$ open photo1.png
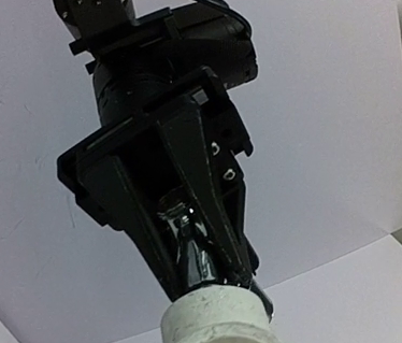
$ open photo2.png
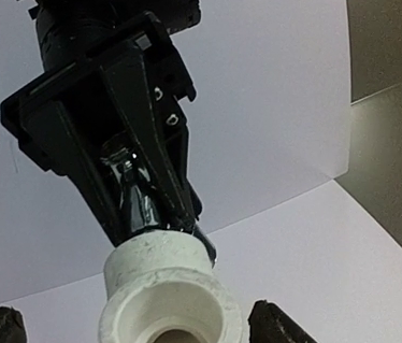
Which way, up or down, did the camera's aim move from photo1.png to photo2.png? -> down
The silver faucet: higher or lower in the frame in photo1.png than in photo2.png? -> lower
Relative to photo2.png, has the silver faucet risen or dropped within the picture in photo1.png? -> dropped
